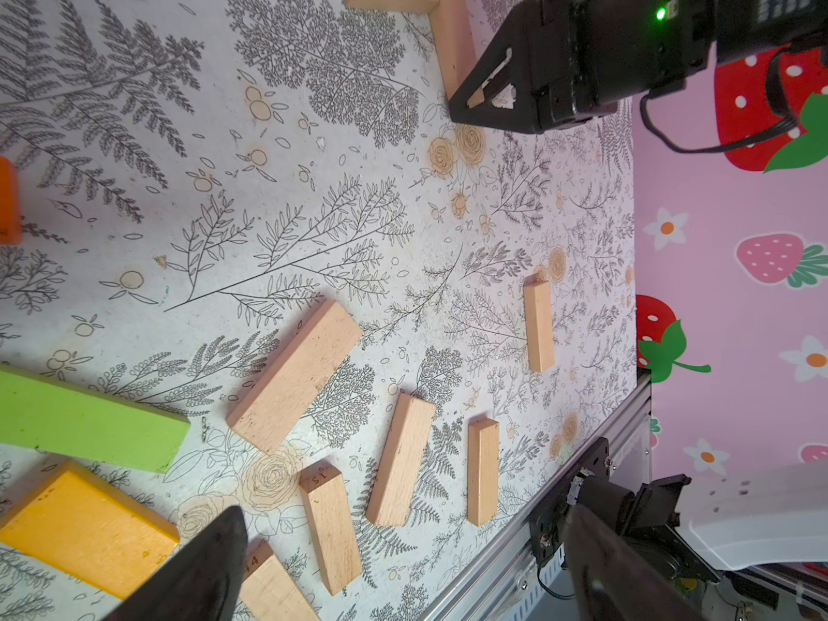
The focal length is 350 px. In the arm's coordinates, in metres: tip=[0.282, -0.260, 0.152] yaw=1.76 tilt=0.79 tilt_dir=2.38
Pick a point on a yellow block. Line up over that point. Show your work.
Yellow block: at (78, 525)
Where the gripper would land: (264, 413)
Gap right in the image ≈ -0.076 m
Gap up in the image ≈ -0.031 m
Image right, in the arm's axes = (cos(yaw), sin(yaw)) = (cos(1.76), sin(1.76)) = (-0.188, 0.982)
Image up, in the arm's axes = (-sin(yaw), cos(yaw)) = (-0.982, -0.188)
Move = gap right × image right + gap up × image up = -0.076 × (-0.188, 0.982) + (-0.031) × (-0.982, -0.188) = (0.045, -0.069) m
New position = tip + move = (0.282, -0.260) + (0.045, -0.069) = (0.327, -0.329) m
Distance to move = √(0.045² + (-0.069)²) = 0.082 m
Lined up to begin with (within 0.02 m)? 0.082 ≥ 0.02, so no
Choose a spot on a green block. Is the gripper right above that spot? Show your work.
Green block: at (20, 408)
Where the gripper would land: (264, 413)
Gap right in the image ≈ -0.091 m
Gap up in the image ≈ 0.019 m
Image right, in the arm's axes = (cos(yaw), sin(yaw)) = (cos(1.76), sin(1.76)) = (-0.188, 0.982)
Image up, in the arm's axes = (-sin(yaw), cos(yaw)) = (-0.982, -0.188)
Move = gap right × image right + gap up × image up = -0.091 × (-0.188, 0.982) + 0.019 × (-0.982, -0.188) = (-0.002, -0.093) m
New position = tip + move = (0.282, -0.260) + (-0.002, -0.093) = (0.280, -0.353) m
Distance to move = √((-0.002)² + (-0.093)²) = 0.093 m
Lined up (within 0.02 m)? 0.093 ≥ 0.02, so no
